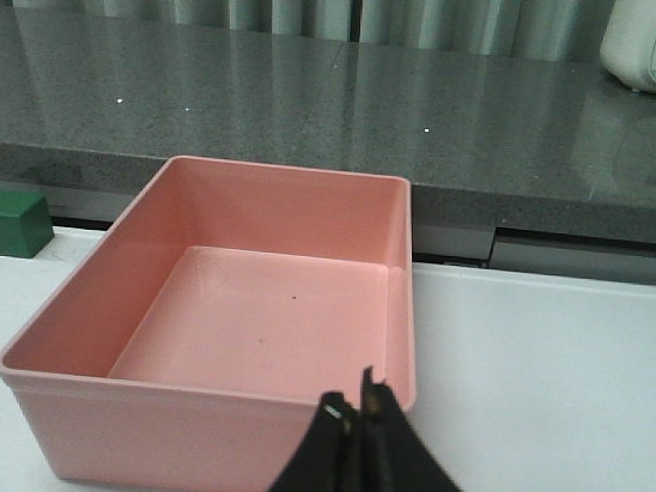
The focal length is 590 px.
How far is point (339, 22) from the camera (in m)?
1.12
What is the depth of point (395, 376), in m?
0.41
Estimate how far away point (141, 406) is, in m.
0.34
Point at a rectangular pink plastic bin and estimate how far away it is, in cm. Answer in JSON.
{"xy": [240, 296], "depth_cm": 56.5}
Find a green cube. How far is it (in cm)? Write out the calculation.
Pixel: (13, 224)
Endpoints: (3, 190), (25, 256)
Size in pixels = sqrt((25 - 3)**2 + (256 - 190)**2) = 70 px
True size ~ 7.2 cm
Depth = focal length * true size / size in pixels = 590 * 7.2 / 70 = 60.7 cm
